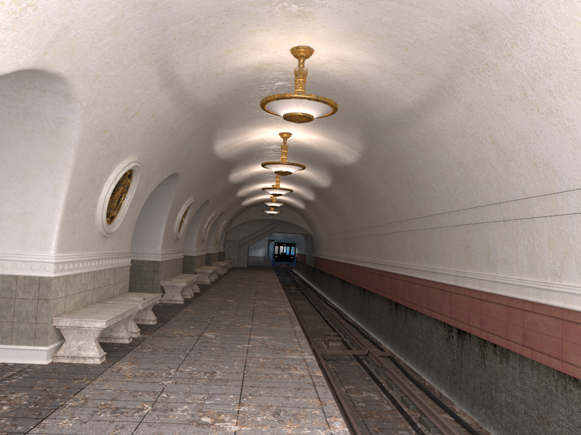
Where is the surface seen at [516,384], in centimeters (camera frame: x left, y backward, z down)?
(-289, -644, 214)

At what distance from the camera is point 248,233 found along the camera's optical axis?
3123cm

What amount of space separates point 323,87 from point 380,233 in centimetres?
637

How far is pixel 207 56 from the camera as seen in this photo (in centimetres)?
614

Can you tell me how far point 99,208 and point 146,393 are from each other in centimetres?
302

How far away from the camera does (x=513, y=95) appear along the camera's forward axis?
513 cm

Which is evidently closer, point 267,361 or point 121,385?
point 121,385

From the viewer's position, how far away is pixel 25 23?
11.7 ft

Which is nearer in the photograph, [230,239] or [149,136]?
[149,136]

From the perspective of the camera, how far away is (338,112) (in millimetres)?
8995

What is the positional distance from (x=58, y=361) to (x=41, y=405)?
5.11ft

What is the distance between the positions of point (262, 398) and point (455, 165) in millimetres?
4455

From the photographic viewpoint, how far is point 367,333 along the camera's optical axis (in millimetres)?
15048

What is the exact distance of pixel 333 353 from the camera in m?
11.7

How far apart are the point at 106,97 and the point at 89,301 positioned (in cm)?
303

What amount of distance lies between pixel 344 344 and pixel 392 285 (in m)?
2.51

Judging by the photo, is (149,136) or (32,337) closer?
(32,337)

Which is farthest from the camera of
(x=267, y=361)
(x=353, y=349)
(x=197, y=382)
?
(x=353, y=349)

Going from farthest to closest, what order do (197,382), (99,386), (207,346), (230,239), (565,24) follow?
1. (230,239)
2. (207,346)
3. (197,382)
4. (99,386)
5. (565,24)

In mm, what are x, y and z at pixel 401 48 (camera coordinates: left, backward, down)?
(-1286, -5803, -1947)

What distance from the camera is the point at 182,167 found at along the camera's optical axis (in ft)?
33.9

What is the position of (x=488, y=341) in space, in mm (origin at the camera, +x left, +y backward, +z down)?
(-2864, -7268, 1799)

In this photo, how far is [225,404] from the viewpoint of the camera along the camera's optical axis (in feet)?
14.9
